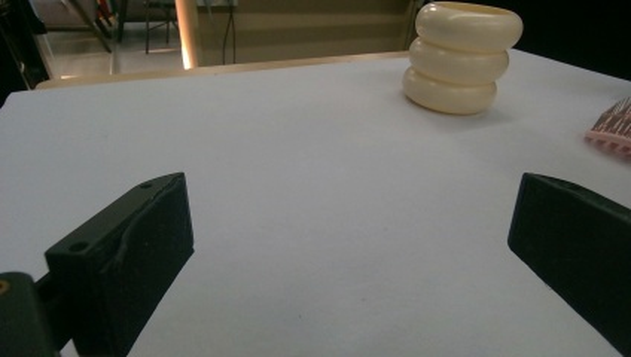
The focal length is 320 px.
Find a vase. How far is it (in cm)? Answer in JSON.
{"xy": [462, 55], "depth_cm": 31.5}
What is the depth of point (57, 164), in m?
0.234
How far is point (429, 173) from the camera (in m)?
0.256
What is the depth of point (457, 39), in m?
0.306
